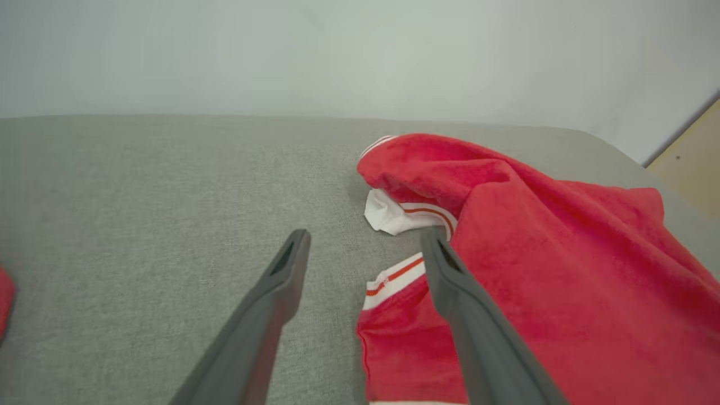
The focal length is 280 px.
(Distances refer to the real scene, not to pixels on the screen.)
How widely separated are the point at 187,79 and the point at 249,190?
12.32 inches

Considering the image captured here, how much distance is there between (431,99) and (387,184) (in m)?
0.44

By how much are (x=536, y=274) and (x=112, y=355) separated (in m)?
0.25

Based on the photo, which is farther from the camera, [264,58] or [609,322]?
[264,58]

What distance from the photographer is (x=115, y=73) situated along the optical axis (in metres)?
0.38

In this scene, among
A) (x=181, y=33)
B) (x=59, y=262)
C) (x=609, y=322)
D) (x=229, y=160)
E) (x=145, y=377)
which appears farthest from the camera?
(x=181, y=33)

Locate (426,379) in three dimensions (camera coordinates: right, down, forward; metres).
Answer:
(0.034, 0.095, 0.140)

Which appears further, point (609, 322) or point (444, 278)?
point (609, 322)

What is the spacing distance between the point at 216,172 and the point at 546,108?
800mm

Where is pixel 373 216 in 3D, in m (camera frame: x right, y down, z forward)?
(0.010, 0.018, 0.219)

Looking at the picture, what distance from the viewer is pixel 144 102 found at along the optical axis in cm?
42.1

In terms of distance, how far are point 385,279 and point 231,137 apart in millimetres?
213

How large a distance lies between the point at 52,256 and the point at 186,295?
0.09 meters

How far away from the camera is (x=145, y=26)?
0.36 meters

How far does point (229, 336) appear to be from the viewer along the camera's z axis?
6.3 cm

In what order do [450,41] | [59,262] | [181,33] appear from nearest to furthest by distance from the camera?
[59,262], [181,33], [450,41]

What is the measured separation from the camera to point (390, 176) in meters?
0.21

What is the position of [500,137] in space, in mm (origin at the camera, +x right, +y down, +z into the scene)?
(217, -87, 428)

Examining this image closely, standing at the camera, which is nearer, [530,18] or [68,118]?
[68,118]

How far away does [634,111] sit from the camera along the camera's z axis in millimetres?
837

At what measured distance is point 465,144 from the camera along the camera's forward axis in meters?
0.23

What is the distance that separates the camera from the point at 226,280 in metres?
0.17

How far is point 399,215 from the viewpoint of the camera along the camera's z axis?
221 mm
